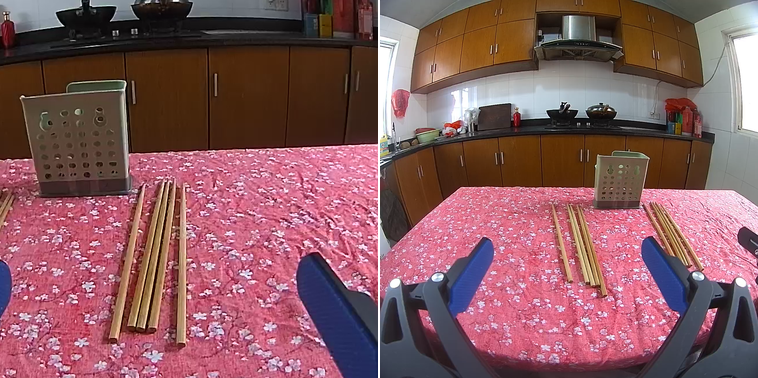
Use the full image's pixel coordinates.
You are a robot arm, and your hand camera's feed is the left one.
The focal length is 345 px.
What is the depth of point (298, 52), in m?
1.543
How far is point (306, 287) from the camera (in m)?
0.102
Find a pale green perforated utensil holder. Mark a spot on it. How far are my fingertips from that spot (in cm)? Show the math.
Where the fingertips would meet: pixel (158, 254), depth ~ 12.9 cm
Pale green perforated utensil holder: pixel (81, 144), depth ~ 43.6 cm
Ahead = object depth - fingertip depth = 43.6 - 12.9 = 30.7 cm
Right of the fingertips ~ -9.6 cm
Down from the fingertips ~ -5.7 cm
Total distance = sqrt(ahead**2 + right**2 + down**2) = sqrt(30.7**2 + (-9.6)**2 + (-5.7)**2) = 32.7 cm
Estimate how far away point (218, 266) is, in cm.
32.0
